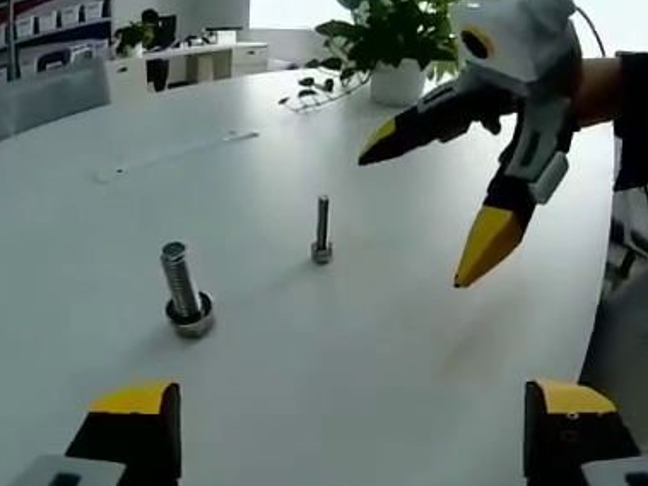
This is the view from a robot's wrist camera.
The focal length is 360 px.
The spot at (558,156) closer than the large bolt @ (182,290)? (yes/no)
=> Yes.
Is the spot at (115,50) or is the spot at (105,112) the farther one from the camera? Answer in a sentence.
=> Comparing the spot at (105,112) and the spot at (115,50), the more distant object is the spot at (115,50).
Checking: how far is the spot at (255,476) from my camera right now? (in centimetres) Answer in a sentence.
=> The spot at (255,476) sits 16.0 cm from the camera.
